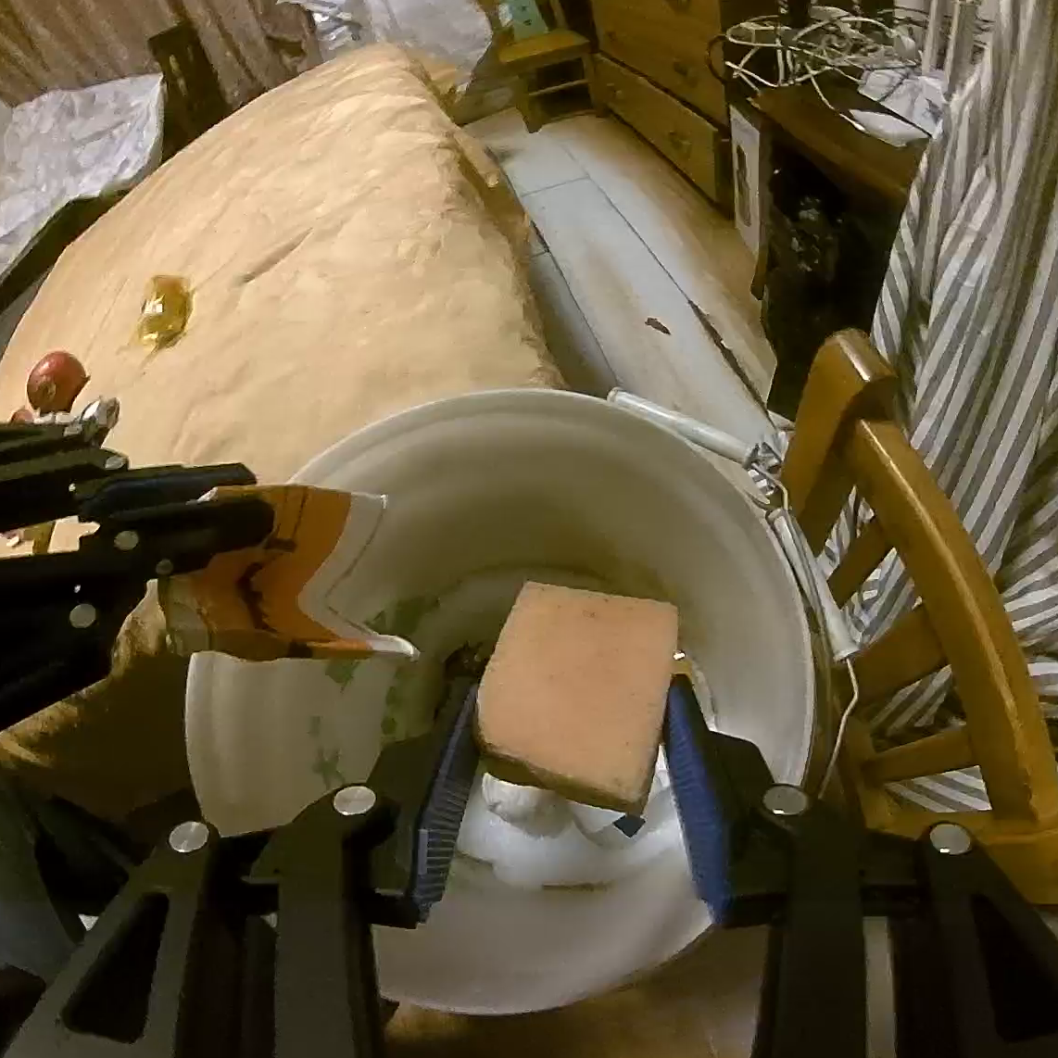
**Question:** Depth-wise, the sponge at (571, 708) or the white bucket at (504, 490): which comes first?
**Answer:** the sponge

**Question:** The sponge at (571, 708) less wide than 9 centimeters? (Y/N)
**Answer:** Y

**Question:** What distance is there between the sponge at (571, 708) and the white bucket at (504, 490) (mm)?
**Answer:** ~183 millimeters

